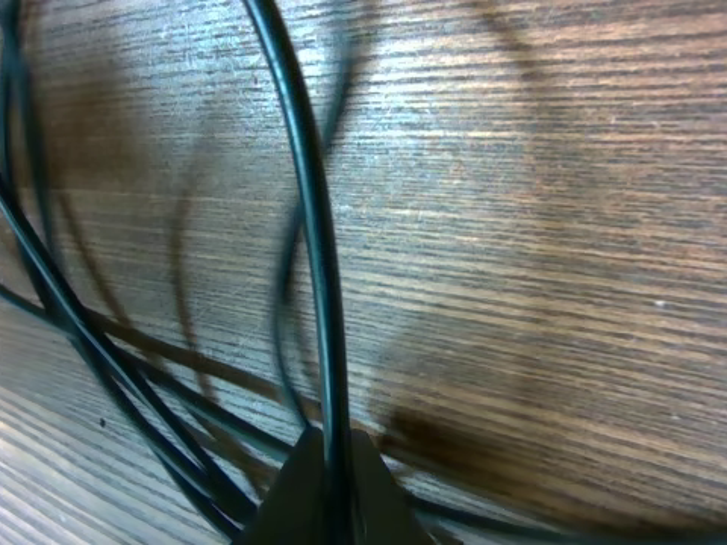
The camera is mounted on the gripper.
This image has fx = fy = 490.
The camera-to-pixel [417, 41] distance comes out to 9.0 centimetres.
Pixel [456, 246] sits 9.3 centimetres from the camera.
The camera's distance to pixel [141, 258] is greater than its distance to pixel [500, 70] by 4.6 centimetres.
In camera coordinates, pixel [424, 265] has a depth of 9.6 centimetres.
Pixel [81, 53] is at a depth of 13.0 centimetres.
